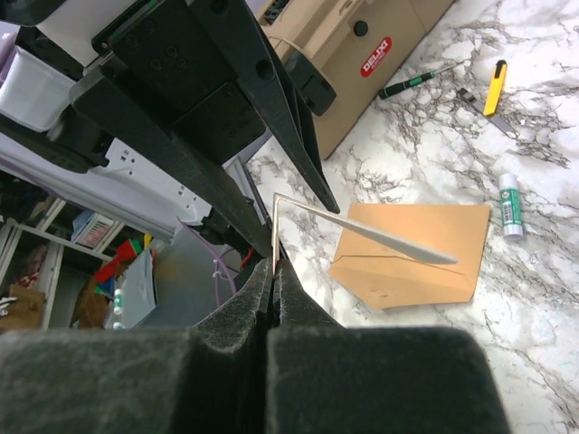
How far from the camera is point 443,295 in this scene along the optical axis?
17.21 inches

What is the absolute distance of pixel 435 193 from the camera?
0.509m

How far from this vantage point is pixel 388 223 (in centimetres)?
54.0

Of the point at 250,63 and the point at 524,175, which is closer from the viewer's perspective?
the point at 250,63

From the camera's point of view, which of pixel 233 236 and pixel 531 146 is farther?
pixel 233 236

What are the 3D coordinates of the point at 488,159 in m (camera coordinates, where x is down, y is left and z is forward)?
(-0.081, -0.266, 0.476)

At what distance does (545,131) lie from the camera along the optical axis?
1.450 feet

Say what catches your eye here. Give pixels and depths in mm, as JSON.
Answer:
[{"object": "yellow utility knife", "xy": [493, 88], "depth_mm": 506}]

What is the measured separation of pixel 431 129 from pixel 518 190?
0.585ft

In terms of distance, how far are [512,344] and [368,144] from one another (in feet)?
1.289

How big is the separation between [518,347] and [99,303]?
8.065 feet

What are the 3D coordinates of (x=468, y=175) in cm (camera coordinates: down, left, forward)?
(-6.0, -24.2, 48.6)

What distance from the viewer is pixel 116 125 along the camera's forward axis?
0.162 meters

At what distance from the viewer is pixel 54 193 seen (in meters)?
0.795

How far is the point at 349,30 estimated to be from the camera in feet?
1.819

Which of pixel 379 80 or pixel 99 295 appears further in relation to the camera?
pixel 99 295

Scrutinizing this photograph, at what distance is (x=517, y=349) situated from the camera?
1.199 ft

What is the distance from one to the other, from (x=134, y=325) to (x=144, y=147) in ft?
2.841
